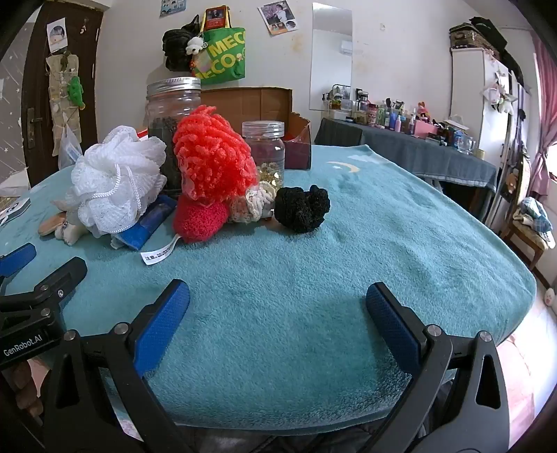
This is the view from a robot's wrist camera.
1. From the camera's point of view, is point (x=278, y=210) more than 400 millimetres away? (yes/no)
No
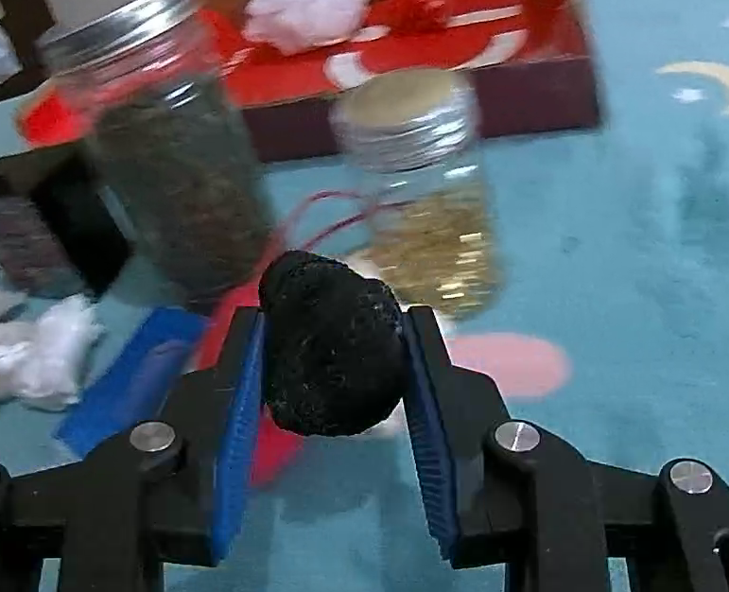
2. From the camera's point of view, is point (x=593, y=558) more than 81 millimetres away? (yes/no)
No
